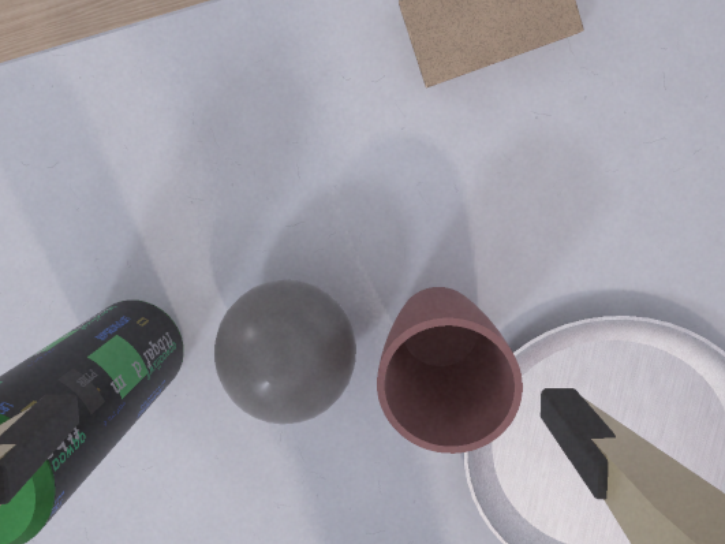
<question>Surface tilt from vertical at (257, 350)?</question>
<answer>67°</answer>
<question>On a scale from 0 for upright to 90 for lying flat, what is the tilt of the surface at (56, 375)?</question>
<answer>0°</answer>
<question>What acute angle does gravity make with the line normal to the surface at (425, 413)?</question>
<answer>85°</answer>
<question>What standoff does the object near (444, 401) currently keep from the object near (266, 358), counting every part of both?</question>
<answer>1.4 centimeters</answer>
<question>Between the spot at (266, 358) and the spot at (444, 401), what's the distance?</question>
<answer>8.6 centimeters</answer>
